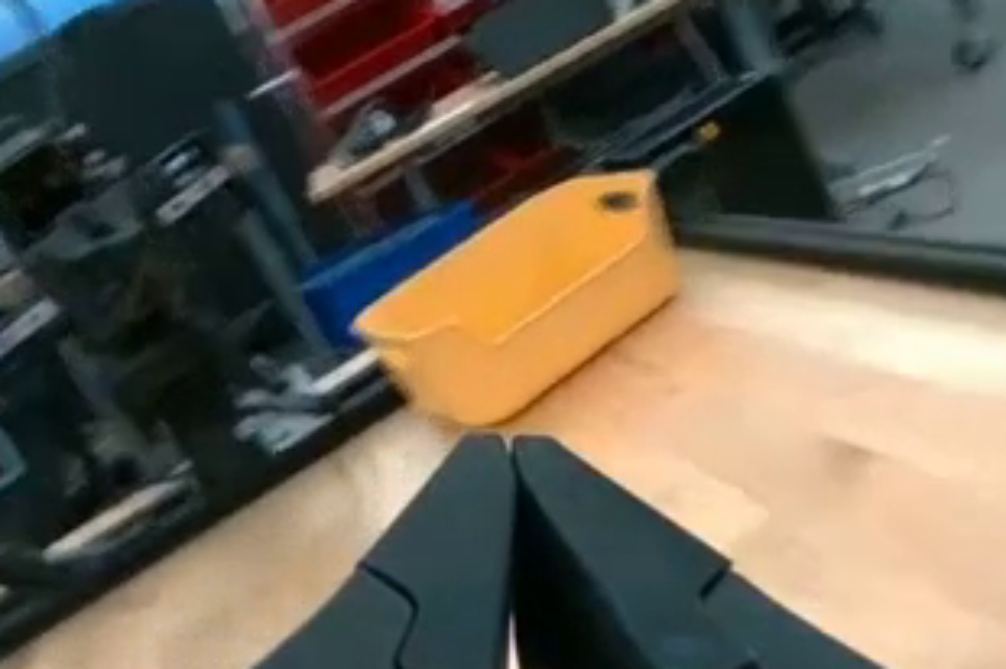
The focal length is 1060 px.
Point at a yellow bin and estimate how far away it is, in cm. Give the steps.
Location: (481, 362)
Edge pixels: (402, 386), (664, 211)
Span in pixels = sqrt((664 - 402)^2 + (386 - 211)^2) = 315 px
Real span: about 20.1 cm
Depth = focal length * real span / span in pixels = 1060 * 20.1 / 315 = 67.6 cm
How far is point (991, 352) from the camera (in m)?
0.455
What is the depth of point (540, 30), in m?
3.075
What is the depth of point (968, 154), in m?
2.862
